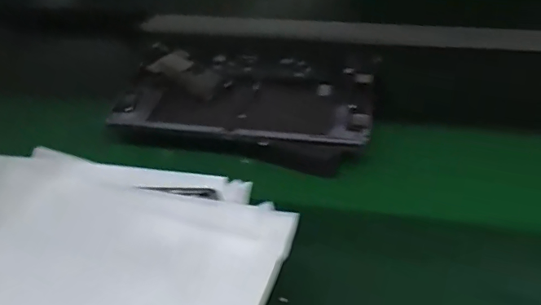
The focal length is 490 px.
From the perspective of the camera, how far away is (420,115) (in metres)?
1.12

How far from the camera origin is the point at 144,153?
18.63 inches

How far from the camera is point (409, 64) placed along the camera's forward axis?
3.528 feet

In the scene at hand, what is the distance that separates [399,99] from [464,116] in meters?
0.14

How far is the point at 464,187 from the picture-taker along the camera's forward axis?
21.06 inches

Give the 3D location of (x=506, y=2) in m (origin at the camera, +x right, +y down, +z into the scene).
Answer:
(0.559, -0.355, 1.164)

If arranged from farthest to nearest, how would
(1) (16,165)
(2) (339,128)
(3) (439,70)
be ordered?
(3) (439,70) > (2) (339,128) > (1) (16,165)

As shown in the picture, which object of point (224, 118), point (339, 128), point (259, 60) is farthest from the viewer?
point (259, 60)

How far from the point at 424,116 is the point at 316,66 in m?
0.65

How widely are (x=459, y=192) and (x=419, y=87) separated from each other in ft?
2.00

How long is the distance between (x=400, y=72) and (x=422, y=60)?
0.05 m

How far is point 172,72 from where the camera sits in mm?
525

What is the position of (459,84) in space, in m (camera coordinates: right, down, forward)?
(0.411, -0.148, 1.069)

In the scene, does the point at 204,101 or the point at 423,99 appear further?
the point at 423,99

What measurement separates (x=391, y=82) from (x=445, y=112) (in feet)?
0.46

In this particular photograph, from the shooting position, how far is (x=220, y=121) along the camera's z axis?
49.3cm

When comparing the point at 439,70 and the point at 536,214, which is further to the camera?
the point at 439,70

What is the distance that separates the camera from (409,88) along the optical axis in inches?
43.24

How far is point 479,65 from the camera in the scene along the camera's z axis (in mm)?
1037

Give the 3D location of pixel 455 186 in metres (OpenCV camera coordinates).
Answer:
(0.201, 0.037, 0.536)

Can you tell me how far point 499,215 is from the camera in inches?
20.32

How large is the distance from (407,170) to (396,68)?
0.59m

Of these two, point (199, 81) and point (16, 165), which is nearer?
point (16, 165)
